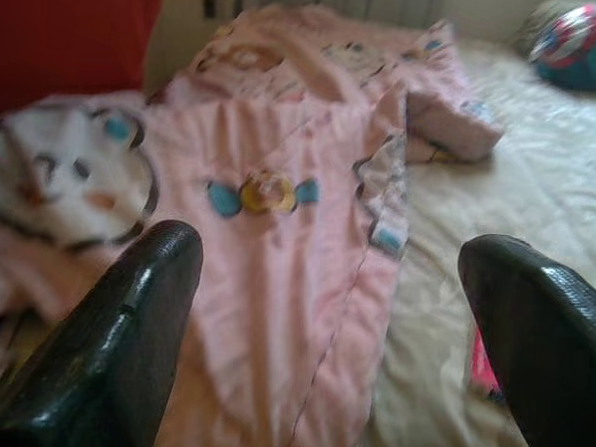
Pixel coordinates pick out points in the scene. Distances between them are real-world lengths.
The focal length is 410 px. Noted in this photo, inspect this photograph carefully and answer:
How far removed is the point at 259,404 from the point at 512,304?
258mm

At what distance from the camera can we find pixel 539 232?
53.9 centimetres

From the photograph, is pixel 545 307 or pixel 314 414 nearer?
pixel 545 307

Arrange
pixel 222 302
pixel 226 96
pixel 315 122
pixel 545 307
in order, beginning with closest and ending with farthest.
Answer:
1. pixel 545 307
2. pixel 222 302
3. pixel 315 122
4. pixel 226 96

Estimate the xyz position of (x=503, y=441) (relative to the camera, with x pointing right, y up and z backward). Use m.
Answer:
(0.163, -0.173, -0.311)

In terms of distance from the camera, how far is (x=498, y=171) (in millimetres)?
662

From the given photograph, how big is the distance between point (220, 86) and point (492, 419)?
66.5cm

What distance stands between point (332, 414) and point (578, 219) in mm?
504

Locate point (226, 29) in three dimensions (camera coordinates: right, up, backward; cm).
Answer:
(-18.9, 51.5, -106.0)

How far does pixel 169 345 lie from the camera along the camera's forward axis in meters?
0.081

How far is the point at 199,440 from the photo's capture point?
0.290 m

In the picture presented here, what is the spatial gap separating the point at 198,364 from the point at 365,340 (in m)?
0.140

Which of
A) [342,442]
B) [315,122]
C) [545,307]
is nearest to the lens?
[545,307]

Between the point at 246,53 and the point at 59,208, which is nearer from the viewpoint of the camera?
the point at 59,208

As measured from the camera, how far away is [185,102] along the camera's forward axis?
2.135 ft

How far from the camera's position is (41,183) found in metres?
0.349

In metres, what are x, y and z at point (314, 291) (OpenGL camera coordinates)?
(0.015, -0.063, -0.374)

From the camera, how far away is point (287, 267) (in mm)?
386

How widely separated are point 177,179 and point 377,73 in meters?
0.659

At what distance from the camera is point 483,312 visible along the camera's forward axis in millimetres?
91

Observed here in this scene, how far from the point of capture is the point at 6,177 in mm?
352

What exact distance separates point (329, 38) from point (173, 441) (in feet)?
3.475

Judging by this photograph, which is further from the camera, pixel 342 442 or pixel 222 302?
pixel 222 302
